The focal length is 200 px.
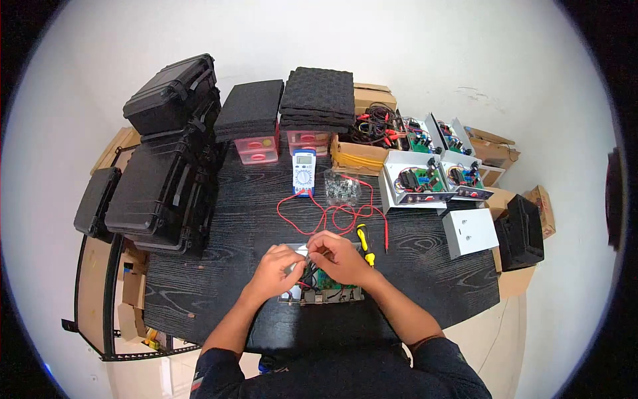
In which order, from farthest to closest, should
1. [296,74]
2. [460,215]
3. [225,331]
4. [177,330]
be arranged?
[296,74]
[460,215]
[177,330]
[225,331]

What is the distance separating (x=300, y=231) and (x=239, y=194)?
232mm

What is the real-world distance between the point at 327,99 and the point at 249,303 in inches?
20.89

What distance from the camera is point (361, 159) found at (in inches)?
23.63

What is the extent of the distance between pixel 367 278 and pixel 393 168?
0.347 m

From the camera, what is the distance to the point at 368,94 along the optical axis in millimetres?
933

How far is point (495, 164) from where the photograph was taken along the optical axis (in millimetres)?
1210

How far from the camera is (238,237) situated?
21.99 inches

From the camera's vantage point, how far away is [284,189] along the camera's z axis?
2.094 feet

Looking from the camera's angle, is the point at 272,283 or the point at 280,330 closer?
the point at 272,283

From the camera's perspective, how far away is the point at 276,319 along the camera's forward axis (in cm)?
44.6

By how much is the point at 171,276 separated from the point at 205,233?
0.616ft

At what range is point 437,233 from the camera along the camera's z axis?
55.5 centimetres

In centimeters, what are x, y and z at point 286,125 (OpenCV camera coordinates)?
(-6.8, -20.9, 54.7)

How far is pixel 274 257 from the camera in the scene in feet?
1.262

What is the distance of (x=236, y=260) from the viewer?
20.63 inches

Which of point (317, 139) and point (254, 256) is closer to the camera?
point (254, 256)

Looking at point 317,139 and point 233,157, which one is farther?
point 233,157

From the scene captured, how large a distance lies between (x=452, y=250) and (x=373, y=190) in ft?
1.067

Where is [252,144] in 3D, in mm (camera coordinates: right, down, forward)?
(-189, -178, 629)

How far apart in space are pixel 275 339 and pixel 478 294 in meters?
0.633

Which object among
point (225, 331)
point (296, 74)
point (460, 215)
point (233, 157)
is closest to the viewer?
point (225, 331)

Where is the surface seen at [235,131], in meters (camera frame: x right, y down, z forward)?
(-0.213, -0.191, 0.530)
